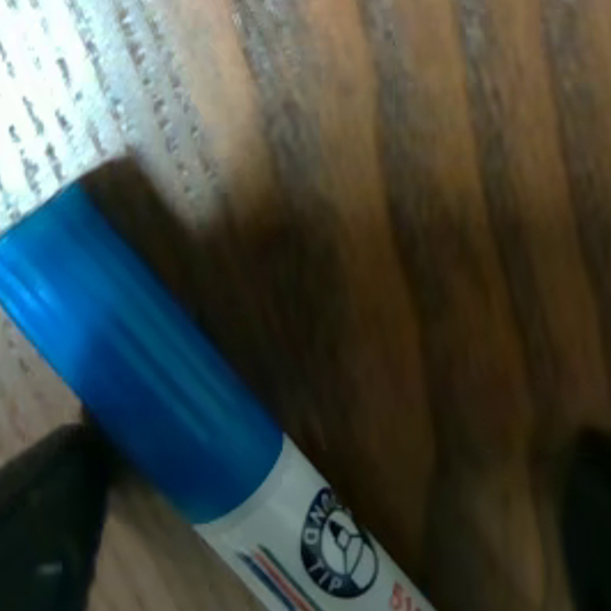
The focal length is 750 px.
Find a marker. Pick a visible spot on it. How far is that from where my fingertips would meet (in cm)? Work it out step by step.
Where the fingertips would meet: at (316, 467), depth ≈ 9.5 cm
Marker: at (67, 279), depth ≈ 7.8 cm
Forward = object depth − fingertip depth = 7.8 − 9.5 = -1.7 cm
Right of the fingertips ≈ -2.6 cm
Down from the fingertips ≈ -2.6 cm
Straight-line distance = √(forward² + right² + down²) = √((-1.7)² + (-2.6)² + (-2.6)²) = 4.1 cm
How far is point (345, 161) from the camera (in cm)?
8.5
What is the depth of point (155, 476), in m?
0.09
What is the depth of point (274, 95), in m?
0.08
